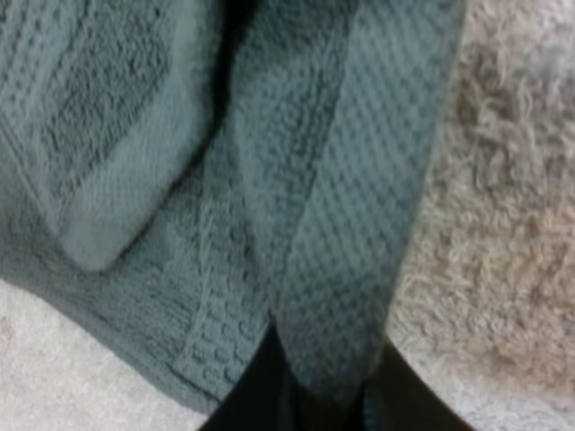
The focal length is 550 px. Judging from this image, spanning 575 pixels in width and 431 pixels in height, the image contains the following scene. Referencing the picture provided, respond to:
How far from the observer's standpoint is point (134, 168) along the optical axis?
5.48 inches

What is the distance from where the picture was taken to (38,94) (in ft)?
0.466

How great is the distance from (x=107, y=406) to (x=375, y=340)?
0.172m

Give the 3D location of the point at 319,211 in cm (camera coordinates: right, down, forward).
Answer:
(0.4, -0.2, 9.1)

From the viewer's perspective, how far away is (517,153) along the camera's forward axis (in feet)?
0.383

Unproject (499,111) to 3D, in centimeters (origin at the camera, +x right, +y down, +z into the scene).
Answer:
(4.3, -2.4, 11.5)

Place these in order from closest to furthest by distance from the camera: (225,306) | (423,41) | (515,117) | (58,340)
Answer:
(423,41) → (515,117) → (225,306) → (58,340)

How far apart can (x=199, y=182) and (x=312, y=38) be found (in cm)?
5.6

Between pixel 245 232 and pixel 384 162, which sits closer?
pixel 384 162

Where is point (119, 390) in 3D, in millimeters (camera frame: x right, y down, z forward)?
(-68, 65, 215)

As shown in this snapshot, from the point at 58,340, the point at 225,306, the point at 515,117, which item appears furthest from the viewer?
the point at 58,340

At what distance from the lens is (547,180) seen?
0.116 metres

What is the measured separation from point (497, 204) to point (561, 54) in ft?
0.109

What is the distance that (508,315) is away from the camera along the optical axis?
13.1cm

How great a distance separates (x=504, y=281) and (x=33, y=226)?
0.457 feet

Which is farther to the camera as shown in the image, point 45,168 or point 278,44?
point 45,168

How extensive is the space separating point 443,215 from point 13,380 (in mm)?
214

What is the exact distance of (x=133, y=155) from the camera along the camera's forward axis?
137 mm

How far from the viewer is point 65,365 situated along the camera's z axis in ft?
0.739

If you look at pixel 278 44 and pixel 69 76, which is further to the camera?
pixel 69 76

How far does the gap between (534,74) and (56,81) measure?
0.364 feet

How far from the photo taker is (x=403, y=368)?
0.077 meters

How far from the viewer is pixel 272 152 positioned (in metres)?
0.100
